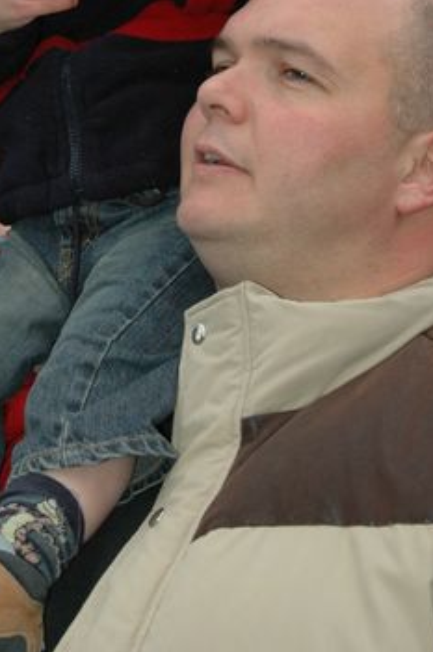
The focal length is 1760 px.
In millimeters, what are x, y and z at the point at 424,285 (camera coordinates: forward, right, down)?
(2250, 263, -52)

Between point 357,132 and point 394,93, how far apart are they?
0.08 m

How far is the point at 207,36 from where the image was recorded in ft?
8.33

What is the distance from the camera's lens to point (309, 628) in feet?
6.25

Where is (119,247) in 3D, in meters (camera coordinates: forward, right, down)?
(2.49, -0.14, -0.11)

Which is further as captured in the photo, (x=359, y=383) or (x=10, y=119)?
(x=10, y=119)

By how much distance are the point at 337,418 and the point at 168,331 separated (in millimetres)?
442

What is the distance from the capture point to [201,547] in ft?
6.71

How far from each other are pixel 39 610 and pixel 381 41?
2.78 feet

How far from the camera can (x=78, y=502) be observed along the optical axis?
234cm

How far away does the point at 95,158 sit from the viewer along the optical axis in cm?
250

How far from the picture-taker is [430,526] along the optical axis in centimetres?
194

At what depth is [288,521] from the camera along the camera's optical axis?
2.01 meters

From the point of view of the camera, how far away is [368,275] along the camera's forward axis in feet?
7.50

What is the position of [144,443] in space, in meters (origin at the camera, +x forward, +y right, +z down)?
(2.32, -0.10, 0.15)

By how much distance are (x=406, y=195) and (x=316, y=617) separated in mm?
618

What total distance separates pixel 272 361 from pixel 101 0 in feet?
2.11

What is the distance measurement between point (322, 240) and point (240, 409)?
0.25 m

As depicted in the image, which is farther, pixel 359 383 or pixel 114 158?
pixel 114 158

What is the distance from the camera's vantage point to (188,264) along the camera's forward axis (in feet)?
8.16

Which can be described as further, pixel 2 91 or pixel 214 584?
pixel 2 91
